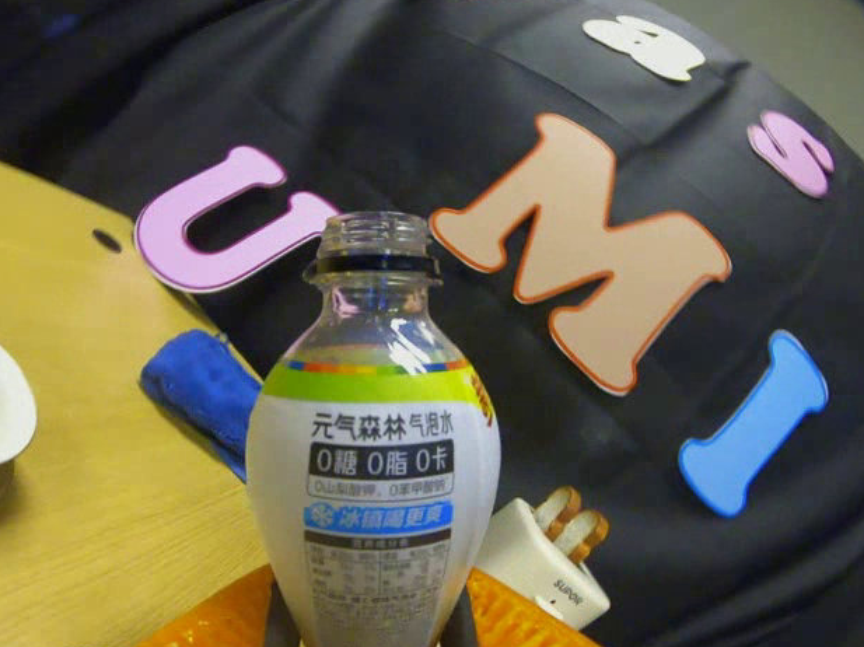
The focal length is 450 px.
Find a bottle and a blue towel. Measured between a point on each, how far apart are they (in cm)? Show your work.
Bottle: at (373, 436), depth ≈ 8.2 cm
Blue towel: at (199, 384), depth ≈ 38.2 cm
Difference across the image ≈ 15.8 cm
Depth difference = 38.2 − 8.2 = 30.0 cm
Straight-line distance = √(difference across the image² + depth difference²) = √(15.8² + 30.0²) = 33.9 cm
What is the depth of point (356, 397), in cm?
8.5
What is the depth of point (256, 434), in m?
0.09
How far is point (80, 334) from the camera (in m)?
0.39
